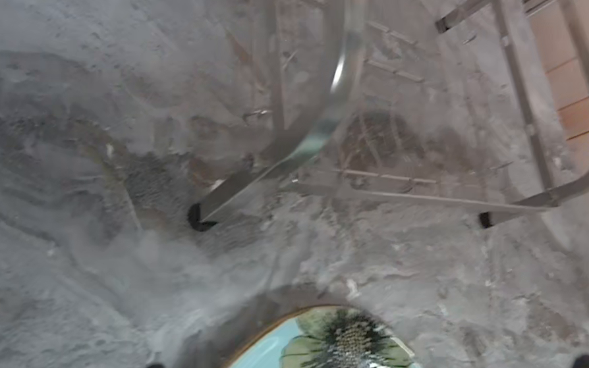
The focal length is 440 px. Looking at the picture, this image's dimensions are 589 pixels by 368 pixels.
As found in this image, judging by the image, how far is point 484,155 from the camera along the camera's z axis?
0.475 metres

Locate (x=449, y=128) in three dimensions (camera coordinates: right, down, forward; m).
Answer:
(0.166, -0.056, 0.449)

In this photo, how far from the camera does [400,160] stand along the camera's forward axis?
38.8 cm

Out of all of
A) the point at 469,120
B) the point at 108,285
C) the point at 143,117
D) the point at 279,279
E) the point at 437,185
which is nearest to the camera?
the point at 108,285

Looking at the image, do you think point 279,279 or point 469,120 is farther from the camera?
point 469,120

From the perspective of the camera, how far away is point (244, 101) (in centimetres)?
31.1

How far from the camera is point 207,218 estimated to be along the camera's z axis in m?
0.260

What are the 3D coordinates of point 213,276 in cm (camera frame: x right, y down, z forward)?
(-4.3, 4.7, 26.9)

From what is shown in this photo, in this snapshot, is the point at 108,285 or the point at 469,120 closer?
the point at 108,285

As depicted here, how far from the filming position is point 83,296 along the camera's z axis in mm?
233

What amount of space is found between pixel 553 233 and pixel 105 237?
50.1 cm

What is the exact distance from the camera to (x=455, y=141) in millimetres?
449

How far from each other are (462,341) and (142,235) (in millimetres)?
269

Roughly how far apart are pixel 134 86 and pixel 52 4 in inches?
2.22

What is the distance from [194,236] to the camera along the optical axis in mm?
269

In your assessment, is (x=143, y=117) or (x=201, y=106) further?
(x=201, y=106)

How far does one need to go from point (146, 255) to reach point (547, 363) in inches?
15.84

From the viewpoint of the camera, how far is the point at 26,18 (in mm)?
250

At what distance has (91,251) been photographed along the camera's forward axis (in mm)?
239

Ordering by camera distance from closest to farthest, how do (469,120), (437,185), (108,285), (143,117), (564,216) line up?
(108,285), (143,117), (437,185), (469,120), (564,216)

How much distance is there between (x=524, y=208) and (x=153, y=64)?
14.36 inches

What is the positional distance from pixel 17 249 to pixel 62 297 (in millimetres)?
28

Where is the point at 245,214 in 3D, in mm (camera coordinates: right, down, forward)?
(-28, 16, 290)
